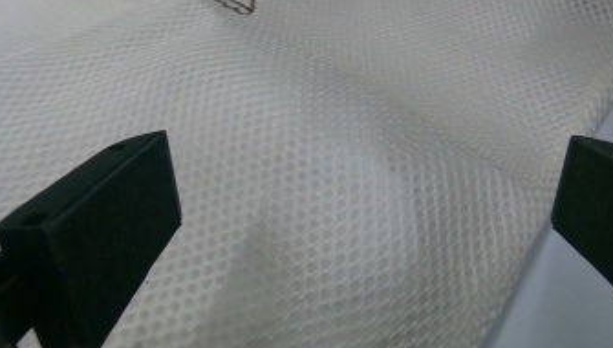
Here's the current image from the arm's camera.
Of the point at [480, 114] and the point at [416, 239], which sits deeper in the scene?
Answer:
The point at [480, 114].
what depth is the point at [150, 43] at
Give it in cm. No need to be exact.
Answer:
~20 centimeters.
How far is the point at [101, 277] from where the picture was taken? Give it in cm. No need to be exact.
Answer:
~7 centimeters.
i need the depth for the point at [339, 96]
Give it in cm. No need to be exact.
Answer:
~16 centimeters.
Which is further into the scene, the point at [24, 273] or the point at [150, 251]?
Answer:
The point at [150, 251].
